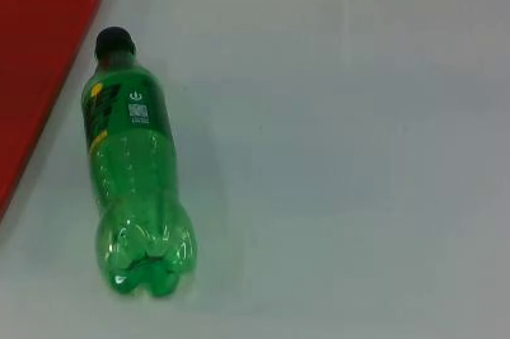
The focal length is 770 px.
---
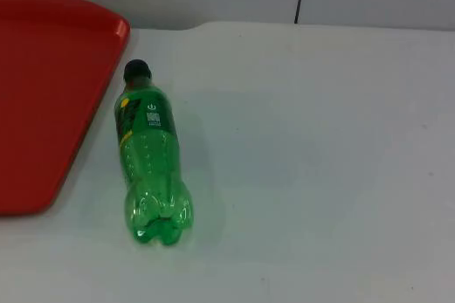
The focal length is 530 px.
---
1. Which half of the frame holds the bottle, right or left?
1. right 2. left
2. left
